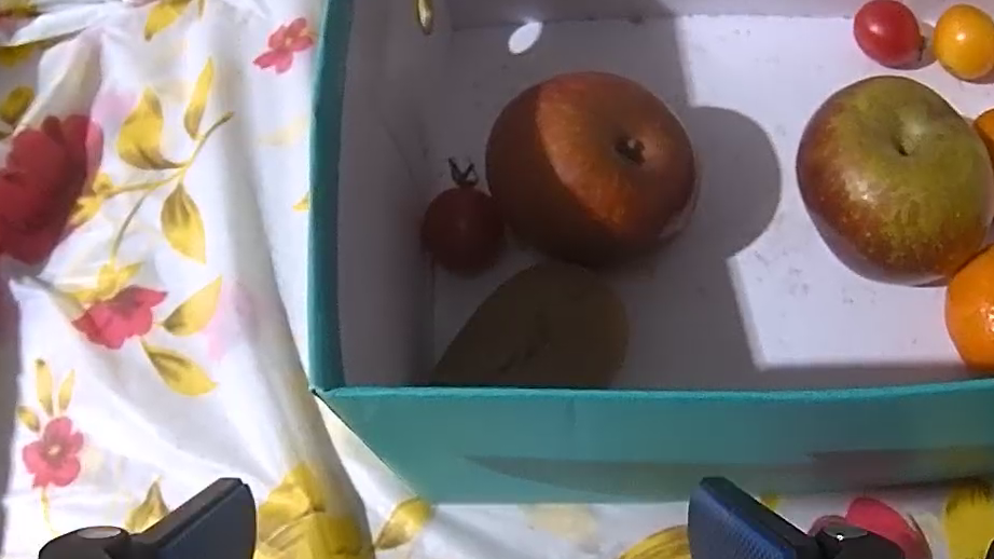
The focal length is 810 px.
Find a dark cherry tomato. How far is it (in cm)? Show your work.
Location: (463, 221)
Edge pixels: (430, 203), (502, 237)
Apparent size = sqrt((502 - 430)^2 + (237 - 203)^2) = 80 px
True size: about 2.7 cm
Distance = focal length * true size / apparent size = 810 * 2.7 / 80 = 27.3 cm
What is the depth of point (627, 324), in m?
0.26
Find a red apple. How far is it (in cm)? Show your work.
Location: (588, 163)
Edge pixels: (546, 80), (634, 256)
Apparent size = sqrt((634 - 546)^2 + (256 - 80)^2) = 197 px
True size: about 6.0 cm
Distance = focal length * true size / apparent size = 810 * 6.0 / 197 = 24.7 cm
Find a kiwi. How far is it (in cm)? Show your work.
Location: (552, 328)
Edge pixels: (466, 323), (626, 325)
Apparent size = sqrt((626 - 466)^2 + (325 - 323)^2) = 160 px
True size: about 5.0 cm
Distance = focal length * true size / apparent size = 810 * 5.0 / 160 = 25.3 cm
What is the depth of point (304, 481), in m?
0.25
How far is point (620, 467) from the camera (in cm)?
19.1
